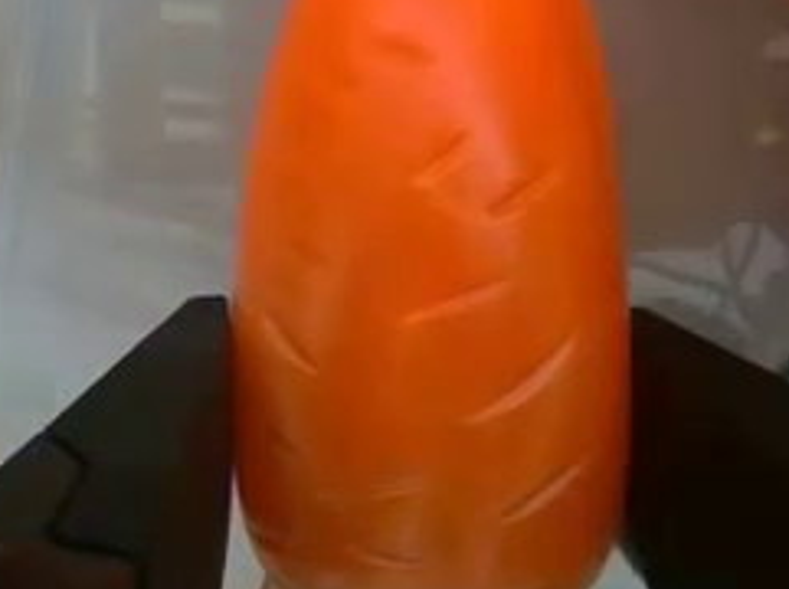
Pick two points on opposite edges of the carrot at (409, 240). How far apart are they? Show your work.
True size ≈ 3.4 cm
Opposite edges: (240, 240), (617, 240)
Size in pixels = 617 - 240 = 377 px
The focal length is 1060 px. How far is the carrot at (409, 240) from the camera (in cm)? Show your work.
Depth = focal length · true size / size in pixels = 1060 · 3.4 / 377 = 9.6 cm
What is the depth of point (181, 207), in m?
0.14
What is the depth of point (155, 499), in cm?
6.5
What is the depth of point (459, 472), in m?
0.09
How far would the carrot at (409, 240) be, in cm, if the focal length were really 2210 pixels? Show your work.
Depth = focal length · true size / size in pixels = 2210 · 3.4 / 377 = 19.9 cm
